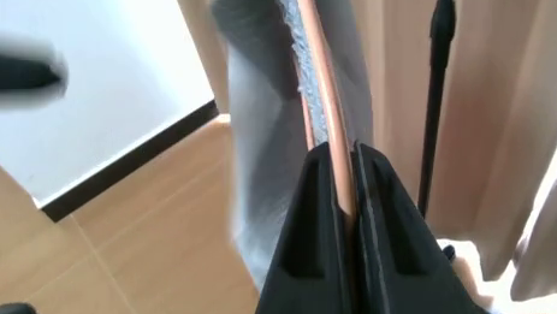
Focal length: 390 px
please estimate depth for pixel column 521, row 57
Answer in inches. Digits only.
22.1
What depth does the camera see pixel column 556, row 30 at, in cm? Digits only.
51.6
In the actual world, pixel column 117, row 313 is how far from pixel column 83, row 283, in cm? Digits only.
20.2
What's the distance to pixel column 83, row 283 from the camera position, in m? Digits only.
1.349
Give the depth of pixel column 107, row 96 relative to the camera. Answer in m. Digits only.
1.546
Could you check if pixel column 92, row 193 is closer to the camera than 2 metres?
yes
